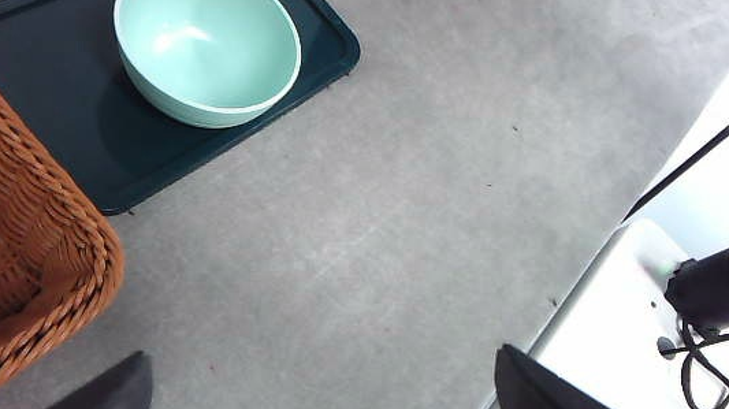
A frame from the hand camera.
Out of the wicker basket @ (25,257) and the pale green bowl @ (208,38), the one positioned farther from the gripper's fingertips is the pale green bowl.
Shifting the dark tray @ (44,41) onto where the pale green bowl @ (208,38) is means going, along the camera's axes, 101 millimetres to the right, 16 millimetres up and 47 millimetres forward.
